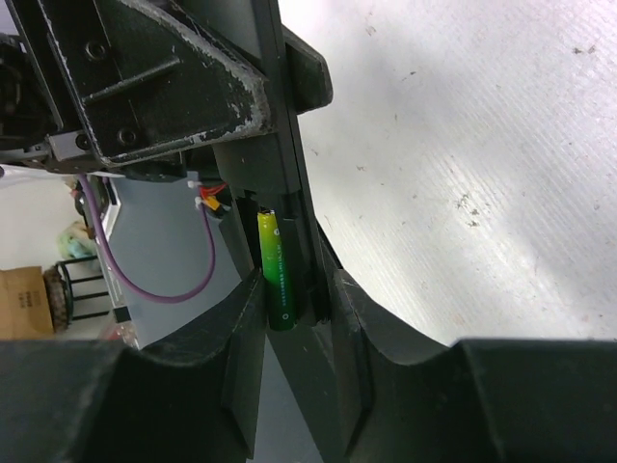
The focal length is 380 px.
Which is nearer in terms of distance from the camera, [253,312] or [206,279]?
[253,312]

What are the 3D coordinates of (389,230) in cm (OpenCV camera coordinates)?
(6.4, 0.0, 29.2)

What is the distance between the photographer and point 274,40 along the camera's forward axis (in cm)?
9.7

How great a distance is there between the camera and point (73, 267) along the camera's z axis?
2.624 metres

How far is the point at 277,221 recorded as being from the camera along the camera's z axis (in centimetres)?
11.8

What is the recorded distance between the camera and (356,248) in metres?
0.318

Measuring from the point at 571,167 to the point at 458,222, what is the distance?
0.232 ft

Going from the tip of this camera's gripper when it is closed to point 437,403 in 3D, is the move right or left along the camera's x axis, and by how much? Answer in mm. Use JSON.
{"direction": "right", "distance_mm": 17}

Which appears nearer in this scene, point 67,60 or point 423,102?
point 67,60

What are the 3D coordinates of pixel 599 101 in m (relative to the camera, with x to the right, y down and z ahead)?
(0.152, -0.067, 0.194)

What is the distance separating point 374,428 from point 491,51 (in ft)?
0.790

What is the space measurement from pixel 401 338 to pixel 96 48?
0.451ft

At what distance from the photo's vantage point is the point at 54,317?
2475 millimetres

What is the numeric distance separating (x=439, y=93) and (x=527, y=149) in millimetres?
70

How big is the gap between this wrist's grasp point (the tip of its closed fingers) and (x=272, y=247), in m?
0.032

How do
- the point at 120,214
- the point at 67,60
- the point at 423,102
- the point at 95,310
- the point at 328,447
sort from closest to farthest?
the point at 67,60
the point at 423,102
the point at 328,447
the point at 120,214
the point at 95,310

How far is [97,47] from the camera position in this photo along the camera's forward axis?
0.132 meters

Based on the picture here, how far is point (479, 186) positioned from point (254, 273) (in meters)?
0.173

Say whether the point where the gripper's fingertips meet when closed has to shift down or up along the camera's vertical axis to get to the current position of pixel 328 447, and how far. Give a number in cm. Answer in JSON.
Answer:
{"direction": "down", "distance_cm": 18.7}

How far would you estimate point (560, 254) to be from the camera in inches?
8.35

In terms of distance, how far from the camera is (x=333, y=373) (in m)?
0.345

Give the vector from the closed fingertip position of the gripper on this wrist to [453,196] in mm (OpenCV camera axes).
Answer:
(102, -41, 105)

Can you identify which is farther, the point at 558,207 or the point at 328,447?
the point at 328,447

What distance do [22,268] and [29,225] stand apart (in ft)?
0.974

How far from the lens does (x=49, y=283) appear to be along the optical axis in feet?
8.130

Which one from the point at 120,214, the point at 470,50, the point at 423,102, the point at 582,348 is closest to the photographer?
the point at 582,348

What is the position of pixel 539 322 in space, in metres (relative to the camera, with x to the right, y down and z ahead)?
(0.138, 0.055, 0.223)
